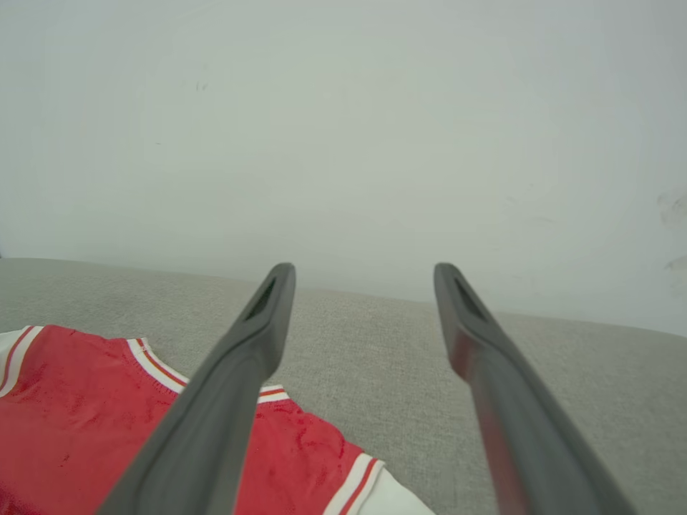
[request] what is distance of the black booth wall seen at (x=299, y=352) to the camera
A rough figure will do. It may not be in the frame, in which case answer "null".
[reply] null
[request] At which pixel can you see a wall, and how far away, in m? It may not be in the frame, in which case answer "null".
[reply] (x=361, y=108), 0.51m
